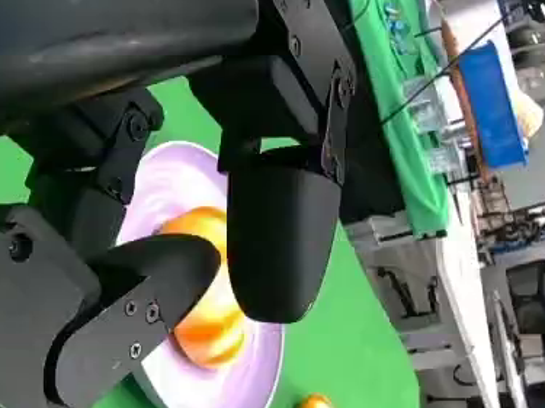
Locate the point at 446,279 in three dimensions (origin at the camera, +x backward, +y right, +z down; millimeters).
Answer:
(-1173, 355, 155)

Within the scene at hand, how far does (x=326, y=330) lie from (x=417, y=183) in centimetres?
48.5

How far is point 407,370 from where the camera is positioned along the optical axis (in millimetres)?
860

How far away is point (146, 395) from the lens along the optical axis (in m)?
0.323

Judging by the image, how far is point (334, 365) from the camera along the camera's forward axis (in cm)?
60.0

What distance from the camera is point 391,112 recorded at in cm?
96.6

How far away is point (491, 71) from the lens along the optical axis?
3.455 feet

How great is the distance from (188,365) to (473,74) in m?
0.894

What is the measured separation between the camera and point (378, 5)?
37.00 inches

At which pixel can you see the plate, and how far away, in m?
(233, 392), 0.393 m

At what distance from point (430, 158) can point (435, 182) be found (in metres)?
0.044

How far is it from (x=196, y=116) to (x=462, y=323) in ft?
3.111

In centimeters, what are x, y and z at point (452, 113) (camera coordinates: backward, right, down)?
(-102.8, 32.3, -16.3)

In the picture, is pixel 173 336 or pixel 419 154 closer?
pixel 173 336

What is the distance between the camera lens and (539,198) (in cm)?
135.2

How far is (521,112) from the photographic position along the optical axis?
1117 millimetres
